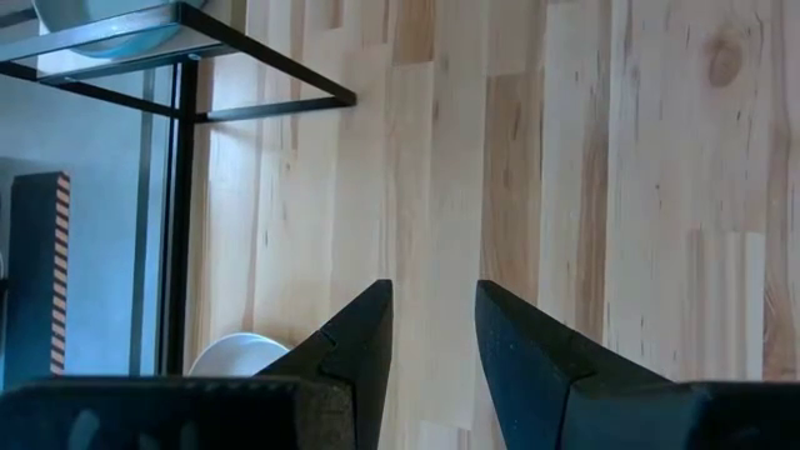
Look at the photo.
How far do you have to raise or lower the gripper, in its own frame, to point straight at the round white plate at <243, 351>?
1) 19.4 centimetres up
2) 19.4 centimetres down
2)
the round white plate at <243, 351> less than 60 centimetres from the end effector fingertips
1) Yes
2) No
1)
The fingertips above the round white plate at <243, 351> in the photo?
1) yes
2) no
1)
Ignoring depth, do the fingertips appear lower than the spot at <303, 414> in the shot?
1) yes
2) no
2)
